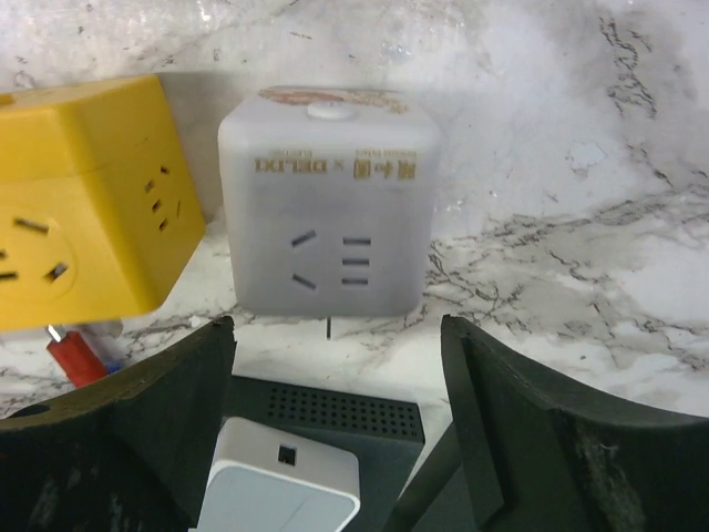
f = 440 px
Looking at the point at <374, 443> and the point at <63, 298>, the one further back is the point at <374, 443>.
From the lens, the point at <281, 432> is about 19.9 centimeters away.
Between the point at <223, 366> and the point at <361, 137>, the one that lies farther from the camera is the point at <223, 366>.
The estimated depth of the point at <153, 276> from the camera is 12.4 centimeters.
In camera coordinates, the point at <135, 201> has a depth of 11.9 centimeters.
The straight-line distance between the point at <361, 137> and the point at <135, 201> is 6.6 centimeters.
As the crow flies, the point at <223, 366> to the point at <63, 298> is 4.8 centimeters.
